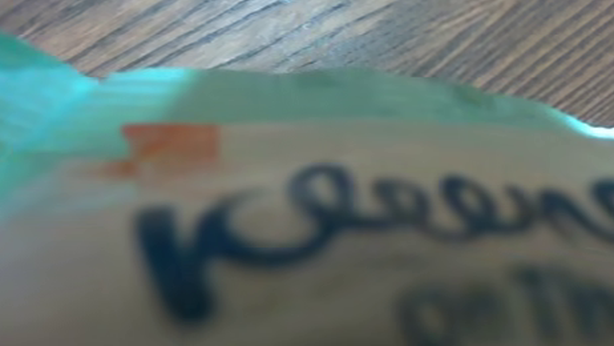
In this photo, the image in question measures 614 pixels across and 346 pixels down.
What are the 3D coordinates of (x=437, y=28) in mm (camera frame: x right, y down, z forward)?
(44, -48, 139)

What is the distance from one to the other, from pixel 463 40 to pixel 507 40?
0.051ft

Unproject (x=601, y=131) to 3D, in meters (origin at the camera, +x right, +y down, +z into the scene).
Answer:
(0.106, -0.015, 0.143)

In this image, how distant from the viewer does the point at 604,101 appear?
14.1 centimetres

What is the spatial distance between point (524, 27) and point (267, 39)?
3.44 inches

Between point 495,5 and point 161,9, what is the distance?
11.0cm

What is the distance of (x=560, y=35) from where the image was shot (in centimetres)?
13.8

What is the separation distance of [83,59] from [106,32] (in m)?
0.01

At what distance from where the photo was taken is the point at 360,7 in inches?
5.44

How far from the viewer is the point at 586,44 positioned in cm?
13.9

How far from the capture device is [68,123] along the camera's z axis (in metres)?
0.10

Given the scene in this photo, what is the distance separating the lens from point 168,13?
0.14 metres

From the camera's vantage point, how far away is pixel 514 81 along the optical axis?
0.14 m

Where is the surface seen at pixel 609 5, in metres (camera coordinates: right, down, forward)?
(0.106, -0.058, 0.136)

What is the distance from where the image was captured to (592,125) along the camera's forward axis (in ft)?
0.47

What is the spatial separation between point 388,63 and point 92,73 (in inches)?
3.74

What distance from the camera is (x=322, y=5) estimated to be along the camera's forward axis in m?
0.14
